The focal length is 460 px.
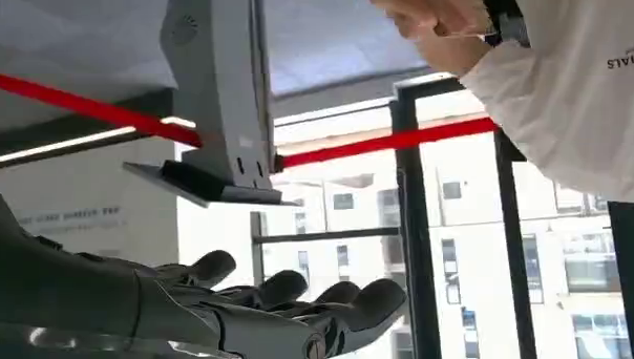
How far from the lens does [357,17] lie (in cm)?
243.9

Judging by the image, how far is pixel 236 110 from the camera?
51.12 inches

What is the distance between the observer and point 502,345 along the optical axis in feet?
9.480

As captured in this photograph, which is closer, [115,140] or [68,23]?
[68,23]

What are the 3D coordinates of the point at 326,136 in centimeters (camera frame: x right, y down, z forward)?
(6.9, -32.8, 353.3)

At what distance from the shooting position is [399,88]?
10.990 feet

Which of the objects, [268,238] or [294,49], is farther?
[268,238]

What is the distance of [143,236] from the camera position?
9.824 feet

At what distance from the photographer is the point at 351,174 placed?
11.413 ft

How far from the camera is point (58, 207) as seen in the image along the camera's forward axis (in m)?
3.325

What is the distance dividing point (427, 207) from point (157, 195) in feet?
6.056

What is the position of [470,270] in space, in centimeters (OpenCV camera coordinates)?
(99.4, 59.3, 303.4)

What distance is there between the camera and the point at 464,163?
10.375ft

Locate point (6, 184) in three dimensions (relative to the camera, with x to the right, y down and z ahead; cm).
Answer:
(-258.3, 4.0, 357.6)

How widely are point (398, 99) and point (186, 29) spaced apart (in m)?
2.284

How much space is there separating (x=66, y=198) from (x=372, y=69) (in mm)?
2456

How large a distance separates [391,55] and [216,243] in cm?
175.3

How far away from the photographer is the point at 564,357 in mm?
2712

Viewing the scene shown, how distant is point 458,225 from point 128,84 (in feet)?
7.925

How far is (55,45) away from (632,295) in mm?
3362
